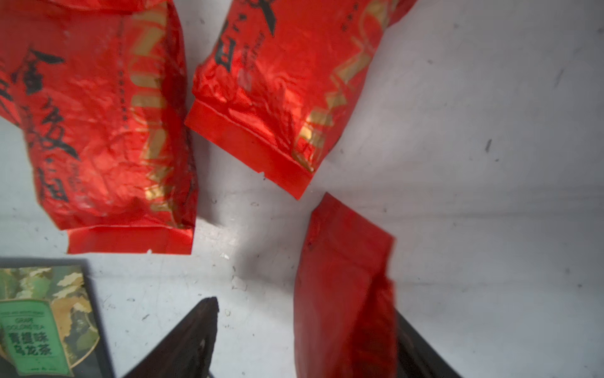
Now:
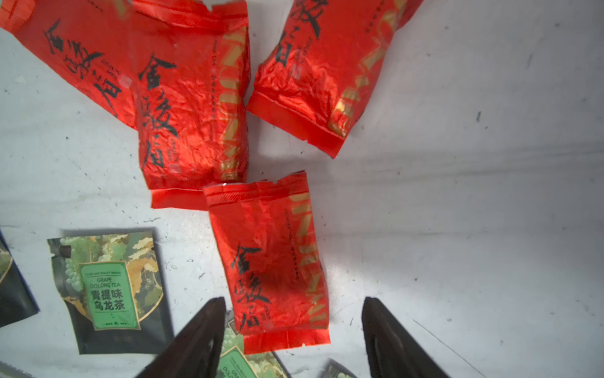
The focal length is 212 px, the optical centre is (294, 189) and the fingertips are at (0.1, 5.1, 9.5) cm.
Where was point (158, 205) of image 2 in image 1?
[76, 249]
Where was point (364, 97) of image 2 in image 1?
[340, 120]
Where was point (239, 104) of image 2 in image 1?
[166, 109]
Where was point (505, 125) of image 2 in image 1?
[520, 159]
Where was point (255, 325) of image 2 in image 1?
out of view
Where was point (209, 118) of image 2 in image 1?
[120, 130]
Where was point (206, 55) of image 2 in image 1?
[109, 42]
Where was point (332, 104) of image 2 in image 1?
[294, 128]
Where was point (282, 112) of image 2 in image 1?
[234, 131]
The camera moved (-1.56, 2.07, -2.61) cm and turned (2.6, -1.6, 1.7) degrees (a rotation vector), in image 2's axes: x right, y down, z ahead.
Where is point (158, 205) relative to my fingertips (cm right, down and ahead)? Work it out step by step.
Match in image 1: (76, 249)
Lens distortion: small
Corrected for the turn = (76, 249) rotated by (-2.6, 1.6, -1.7) degrees = (87, 264)
Shift in x = 87 − 158 = -71 px
Pixels from centre = 87 − 294 = -207 px
Depth = (focal length × move right − pixels from centre × move ahead) / shift = (212 × (-1.56) − (-207) × (-2.61)) / (-71) = (-330.72 − 540.27) / (-71) = -870.99 / (-71) = 12.3 cm
Right of the camera = (x − centre x) × depth / focal length = (158 − 294) × 12.3 / 212 = -7.9 cm
Down from the camera = (y − centre y) × depth / focal length = (205 − 189) × 12.3 / 212 = 0.9 cm
From the fingertips = (right, down, depth) − fingertips = (-7.9, 0.9, 12.3) − (0.1, 5.1, 9.5) = (-8.0, -4.2, 2.8) cm
If I closed now, would that point be between the fingertips? no
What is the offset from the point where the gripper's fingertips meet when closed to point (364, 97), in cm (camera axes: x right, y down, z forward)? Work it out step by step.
Match in image 1: (340, 120)
Lens distortion: small, but non-square pixels can throw off triangulation
Estimated depth ≈ 9.9 cm
Right of the camera ≈ 3.3 cm
Down from the camera ≈ -4.0 cm
From the fingertips = (right, down, depth) − fingertips = (3.3, -4.0, 9.9) − (0.1, 5.1, 9.5) = (3.2, -9.1, 0.4) cm
If I closed now, would that point be between the fingertips? no
